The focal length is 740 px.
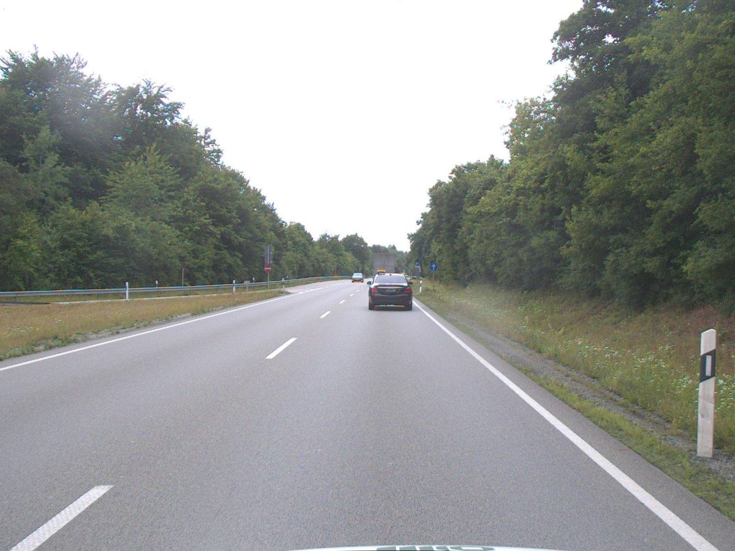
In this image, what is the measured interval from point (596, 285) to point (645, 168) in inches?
318

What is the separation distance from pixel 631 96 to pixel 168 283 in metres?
51.0

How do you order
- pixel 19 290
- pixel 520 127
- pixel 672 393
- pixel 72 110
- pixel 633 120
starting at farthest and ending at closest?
pixel 72 110 → pixel 19 290 → pixel 520 127 → pixel 633 120 → pixel 672 393

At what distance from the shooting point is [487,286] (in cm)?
4755

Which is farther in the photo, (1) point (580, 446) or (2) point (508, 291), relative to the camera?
(2) point (508, 291)

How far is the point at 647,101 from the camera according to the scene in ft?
63.0

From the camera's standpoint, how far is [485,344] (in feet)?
54.0

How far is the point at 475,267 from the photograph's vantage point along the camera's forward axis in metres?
50.7

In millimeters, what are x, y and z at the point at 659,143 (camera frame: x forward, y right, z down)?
(16423, 6578, -2822)

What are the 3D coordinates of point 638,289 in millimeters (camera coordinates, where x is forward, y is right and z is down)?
(20179, 7463, 385)

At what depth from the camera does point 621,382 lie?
10.0 m

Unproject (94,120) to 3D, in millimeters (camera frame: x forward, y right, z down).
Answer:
(75765, -27451, -14950)

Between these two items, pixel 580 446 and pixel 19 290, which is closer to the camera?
pixel 580 446

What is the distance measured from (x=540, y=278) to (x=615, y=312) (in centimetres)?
1146

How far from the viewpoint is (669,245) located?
18843 mm

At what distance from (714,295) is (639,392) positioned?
902 centimetres

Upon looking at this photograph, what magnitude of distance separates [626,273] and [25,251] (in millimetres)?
43297

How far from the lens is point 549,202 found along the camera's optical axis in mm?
28789

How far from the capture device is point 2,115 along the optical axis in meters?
68.1

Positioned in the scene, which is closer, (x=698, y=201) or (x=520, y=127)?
(x=698, y=201)

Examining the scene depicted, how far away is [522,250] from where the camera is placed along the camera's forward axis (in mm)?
31039

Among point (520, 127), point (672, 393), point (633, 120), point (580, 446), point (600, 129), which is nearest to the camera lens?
point (580, 446)

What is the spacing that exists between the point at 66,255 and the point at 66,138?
22.9 m
